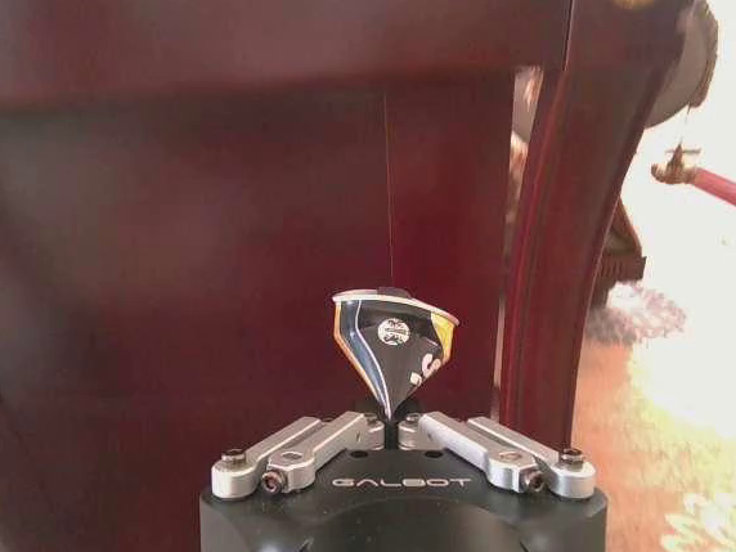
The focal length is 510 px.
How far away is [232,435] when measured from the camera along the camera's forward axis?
0.622 meters

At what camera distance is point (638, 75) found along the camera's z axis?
12.73 inches

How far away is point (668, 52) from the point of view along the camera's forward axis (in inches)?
12.40

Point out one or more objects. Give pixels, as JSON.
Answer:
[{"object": "crushed can", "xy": [394, 344]}]

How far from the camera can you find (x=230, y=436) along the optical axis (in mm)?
621
